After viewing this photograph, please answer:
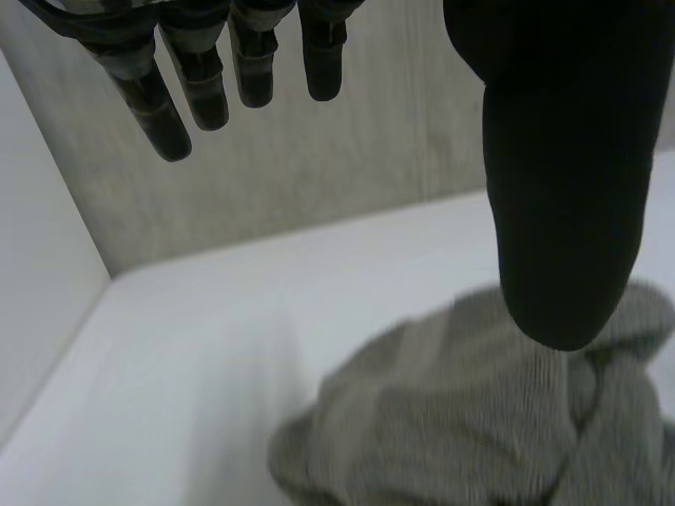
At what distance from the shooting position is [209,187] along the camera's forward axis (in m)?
0.654

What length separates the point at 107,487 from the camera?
0.358 m

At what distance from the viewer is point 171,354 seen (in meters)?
0.481

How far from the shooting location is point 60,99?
1.863 feet

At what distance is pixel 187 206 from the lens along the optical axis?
66.1cm

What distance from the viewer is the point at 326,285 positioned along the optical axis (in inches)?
21.95

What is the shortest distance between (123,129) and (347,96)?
333mm

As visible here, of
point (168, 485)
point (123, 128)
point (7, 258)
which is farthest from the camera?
point (123, 128)

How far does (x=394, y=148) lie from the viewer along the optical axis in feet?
2.228

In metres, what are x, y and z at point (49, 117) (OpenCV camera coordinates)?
(-0.405, -0.195, 0.574)

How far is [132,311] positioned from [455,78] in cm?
59.3

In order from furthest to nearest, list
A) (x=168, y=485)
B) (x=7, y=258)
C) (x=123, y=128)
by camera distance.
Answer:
(x=123, y=128) → (x=7, y=258) → (x=168, y=485)

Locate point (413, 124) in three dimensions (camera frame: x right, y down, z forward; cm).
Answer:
(12.2, -21.3, 66.9)

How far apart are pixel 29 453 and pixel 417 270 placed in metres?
0.463

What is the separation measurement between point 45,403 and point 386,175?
55.3cm

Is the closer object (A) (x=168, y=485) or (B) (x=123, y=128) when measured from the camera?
(A) (x=168, y=485)

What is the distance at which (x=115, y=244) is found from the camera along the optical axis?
0.663 m

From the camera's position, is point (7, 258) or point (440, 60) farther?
point (440, 60)

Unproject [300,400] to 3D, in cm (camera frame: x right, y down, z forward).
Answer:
(-3.8, 14.1, 40.6)

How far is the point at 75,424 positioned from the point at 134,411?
5.6 cm

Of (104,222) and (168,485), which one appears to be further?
(104,222)

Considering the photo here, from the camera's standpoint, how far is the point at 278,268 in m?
0.607

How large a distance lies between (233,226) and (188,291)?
14.6cm
